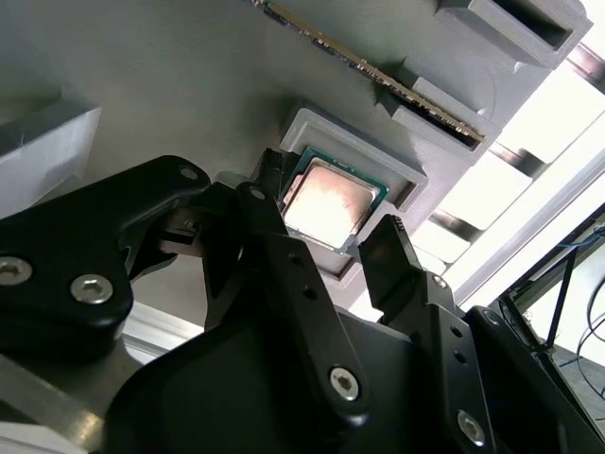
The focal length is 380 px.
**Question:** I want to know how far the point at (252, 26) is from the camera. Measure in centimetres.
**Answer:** 12.9 cm or so.

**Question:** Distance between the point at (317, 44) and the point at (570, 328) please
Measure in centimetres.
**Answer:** ~145.4 cm

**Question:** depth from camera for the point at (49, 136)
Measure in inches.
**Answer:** Depth: 4.8 in.

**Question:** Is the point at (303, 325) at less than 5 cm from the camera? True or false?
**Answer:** False.

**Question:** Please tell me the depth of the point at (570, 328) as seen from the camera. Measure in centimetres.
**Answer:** Roughly 121.4 cm.

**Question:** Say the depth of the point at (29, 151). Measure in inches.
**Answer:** Roughly 4.5 in.

